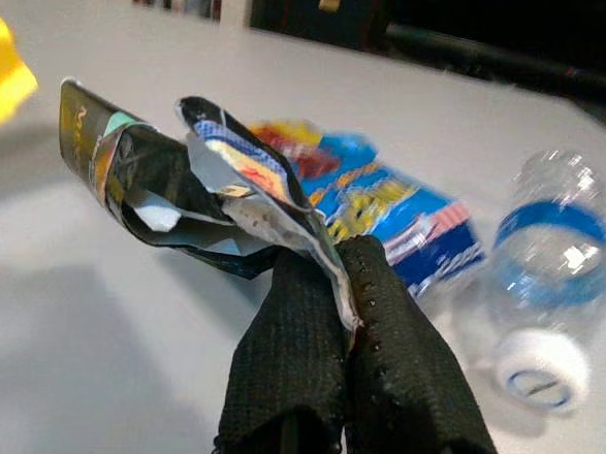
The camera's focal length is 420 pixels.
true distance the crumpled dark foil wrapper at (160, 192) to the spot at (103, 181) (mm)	26
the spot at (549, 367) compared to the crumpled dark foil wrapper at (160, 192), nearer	crumpled dark foil wrapper at (160, 192)
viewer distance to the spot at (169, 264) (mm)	187
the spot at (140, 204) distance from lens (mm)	112
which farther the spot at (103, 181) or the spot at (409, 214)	spot at (409, 214)
